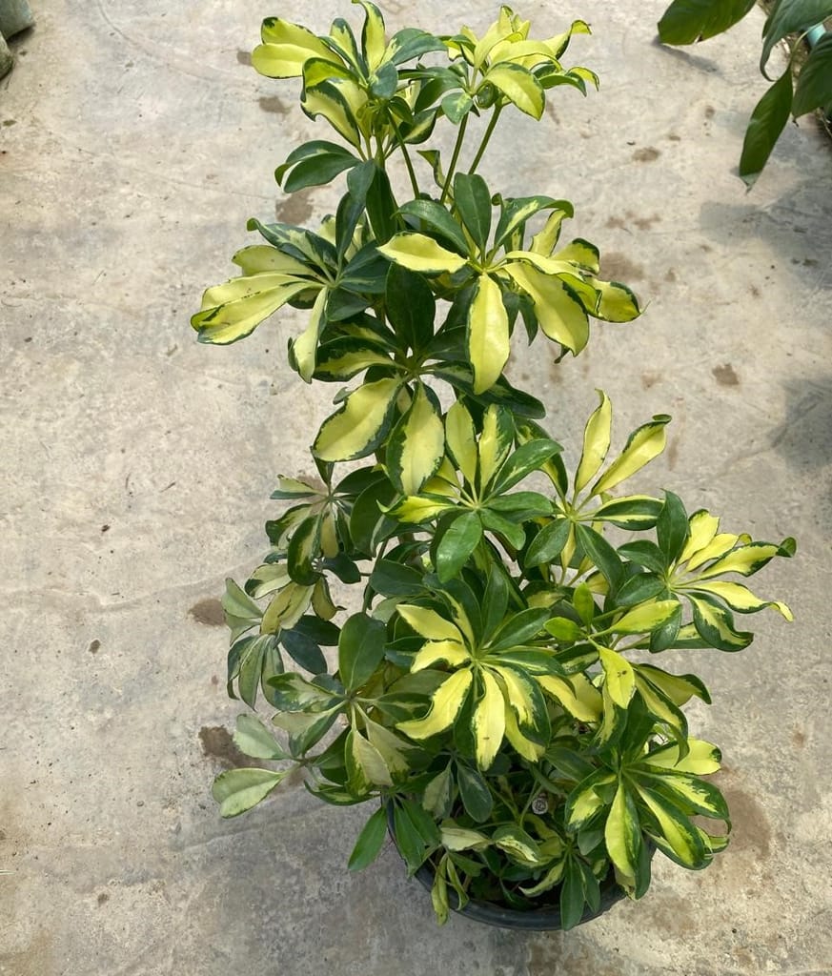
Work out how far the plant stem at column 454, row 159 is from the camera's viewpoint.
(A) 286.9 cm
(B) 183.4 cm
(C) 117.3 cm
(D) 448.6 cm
(C)
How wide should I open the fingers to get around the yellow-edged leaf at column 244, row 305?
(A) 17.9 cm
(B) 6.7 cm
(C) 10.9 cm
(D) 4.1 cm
(D)
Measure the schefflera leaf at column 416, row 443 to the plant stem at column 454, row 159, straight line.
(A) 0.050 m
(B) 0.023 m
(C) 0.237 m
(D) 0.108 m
(C)
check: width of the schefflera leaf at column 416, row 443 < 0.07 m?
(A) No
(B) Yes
(B)
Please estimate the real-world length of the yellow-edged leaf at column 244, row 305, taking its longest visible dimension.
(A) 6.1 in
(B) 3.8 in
(B)
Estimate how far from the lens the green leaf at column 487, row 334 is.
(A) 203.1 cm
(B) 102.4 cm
(B)
